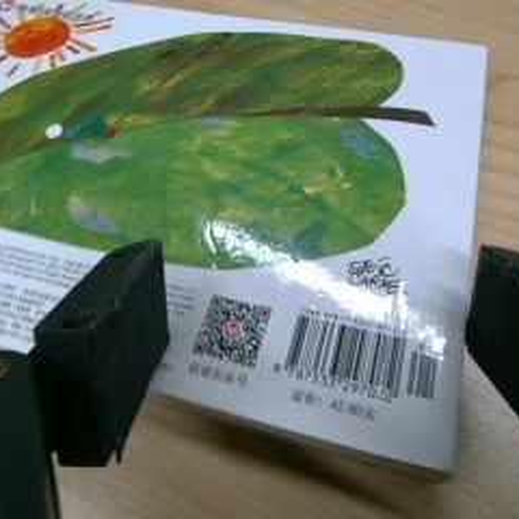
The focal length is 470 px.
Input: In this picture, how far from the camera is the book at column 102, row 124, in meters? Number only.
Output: 0.135
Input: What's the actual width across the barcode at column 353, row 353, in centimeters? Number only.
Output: 1.1
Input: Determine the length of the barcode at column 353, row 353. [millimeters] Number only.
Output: 21
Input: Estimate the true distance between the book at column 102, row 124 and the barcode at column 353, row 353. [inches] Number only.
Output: 3.8
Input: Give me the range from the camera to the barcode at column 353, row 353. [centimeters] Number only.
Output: 9.1
